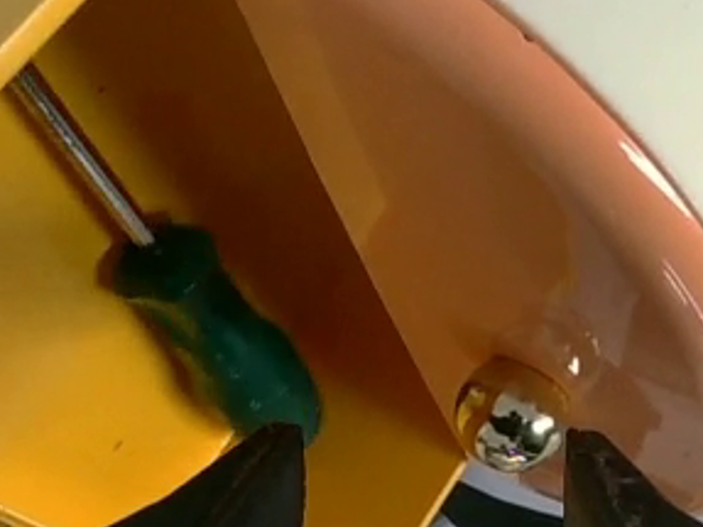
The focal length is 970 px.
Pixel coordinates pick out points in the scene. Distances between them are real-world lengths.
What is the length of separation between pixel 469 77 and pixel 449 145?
0.61 inches

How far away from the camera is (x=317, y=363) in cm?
30.5

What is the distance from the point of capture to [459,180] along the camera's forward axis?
0.140 metres

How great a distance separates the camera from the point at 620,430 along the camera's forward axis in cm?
18.0

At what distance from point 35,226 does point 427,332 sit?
9.0cm

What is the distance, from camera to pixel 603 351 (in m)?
0.159

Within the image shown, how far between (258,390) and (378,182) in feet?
0.378

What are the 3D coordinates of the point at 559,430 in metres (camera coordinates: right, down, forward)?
(0.041, 0.033, 0.185)

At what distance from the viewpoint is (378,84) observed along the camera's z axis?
0.131m

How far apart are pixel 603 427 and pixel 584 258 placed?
58mm

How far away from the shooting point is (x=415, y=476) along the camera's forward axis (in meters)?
0.298

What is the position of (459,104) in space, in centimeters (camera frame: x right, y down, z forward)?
(1.4, -2.0, 12.4)

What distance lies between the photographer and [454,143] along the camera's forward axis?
13.2cm

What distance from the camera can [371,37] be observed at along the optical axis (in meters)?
0.123

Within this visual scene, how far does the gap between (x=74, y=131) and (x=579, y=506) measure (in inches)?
5.47

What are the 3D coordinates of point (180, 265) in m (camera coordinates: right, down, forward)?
(-0.040, 0.001, 0.237)

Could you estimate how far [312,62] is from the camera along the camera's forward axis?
0.444 feet
